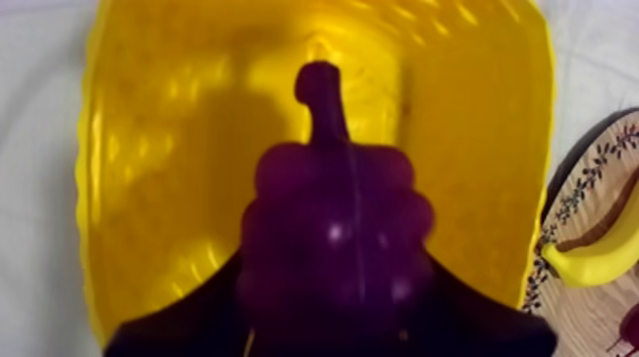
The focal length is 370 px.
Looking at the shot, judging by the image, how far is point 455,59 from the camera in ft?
0.621

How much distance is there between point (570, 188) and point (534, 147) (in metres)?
0.148

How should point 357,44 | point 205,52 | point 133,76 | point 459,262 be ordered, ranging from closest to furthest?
point 133,76 → point 459,262 → point 205,52 → point 357,44

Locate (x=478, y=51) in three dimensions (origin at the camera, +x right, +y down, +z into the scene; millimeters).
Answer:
(82, -67, 168)

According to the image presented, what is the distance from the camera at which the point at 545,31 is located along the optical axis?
124 millimetres

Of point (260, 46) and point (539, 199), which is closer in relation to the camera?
point (539, 199)

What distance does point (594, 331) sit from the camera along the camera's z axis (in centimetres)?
27.1

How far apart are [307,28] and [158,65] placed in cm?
10.0

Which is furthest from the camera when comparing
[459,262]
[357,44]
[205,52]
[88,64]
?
[357,44]

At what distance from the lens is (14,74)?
0.219 meters

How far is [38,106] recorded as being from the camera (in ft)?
0.735

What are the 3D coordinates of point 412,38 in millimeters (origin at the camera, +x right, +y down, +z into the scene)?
(57, -89, 211)

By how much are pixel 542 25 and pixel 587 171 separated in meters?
0.177

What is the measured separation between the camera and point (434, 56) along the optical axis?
205 millimetres

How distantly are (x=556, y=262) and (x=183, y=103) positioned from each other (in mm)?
282

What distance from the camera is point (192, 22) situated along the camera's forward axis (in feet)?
0.576

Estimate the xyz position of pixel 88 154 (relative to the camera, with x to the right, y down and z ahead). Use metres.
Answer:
(-0.090, -0.011, 0.123)

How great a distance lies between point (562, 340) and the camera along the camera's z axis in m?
0.269

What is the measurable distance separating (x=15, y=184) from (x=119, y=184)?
0.184 metres

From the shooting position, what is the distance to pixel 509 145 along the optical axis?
15.3 centimetres

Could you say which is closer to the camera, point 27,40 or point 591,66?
point 27,40

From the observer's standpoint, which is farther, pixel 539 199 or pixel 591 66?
pixel 591 66

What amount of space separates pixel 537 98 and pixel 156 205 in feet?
0.638
